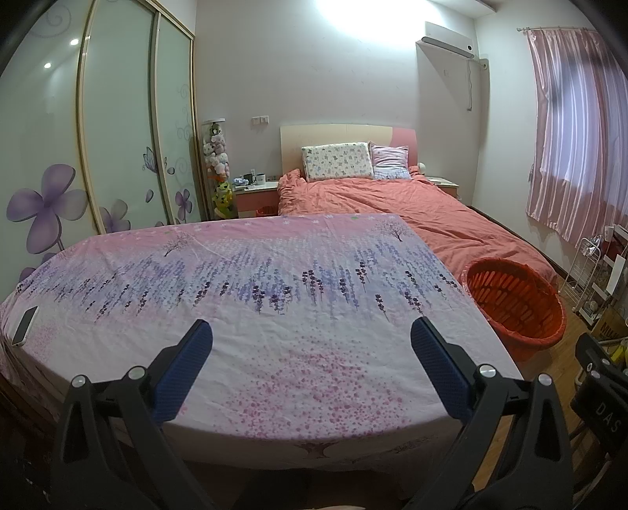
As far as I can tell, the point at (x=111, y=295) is 36 centimeters from the camera.
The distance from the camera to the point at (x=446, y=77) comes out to 198 centimeters.
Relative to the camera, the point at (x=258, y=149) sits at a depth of 227 centimeters.
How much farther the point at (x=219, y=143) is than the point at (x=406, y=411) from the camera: 182 centimeters.
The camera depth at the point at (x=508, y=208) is 218 centimeters.
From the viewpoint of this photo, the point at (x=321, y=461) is 19 centimeters away.
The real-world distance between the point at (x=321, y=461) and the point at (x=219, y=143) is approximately 241 centimeters.
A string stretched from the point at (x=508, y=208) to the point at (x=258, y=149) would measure 300 centimeters.
